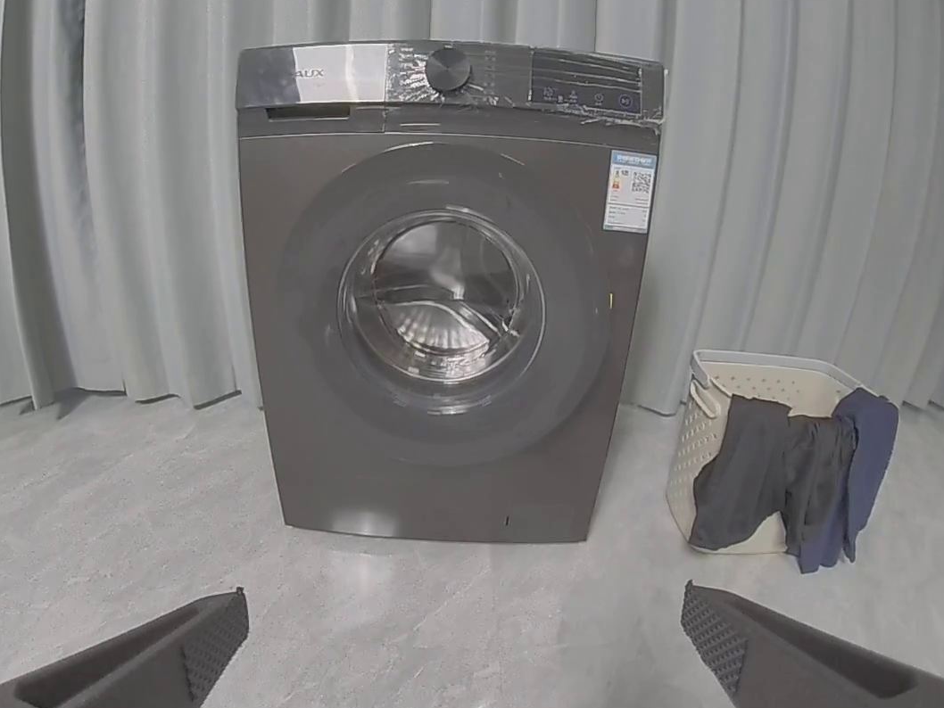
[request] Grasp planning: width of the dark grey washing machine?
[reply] 57.5 centimeters
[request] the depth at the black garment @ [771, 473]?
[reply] 67.5 centimeters
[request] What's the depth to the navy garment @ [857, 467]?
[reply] 66.1 centimeters
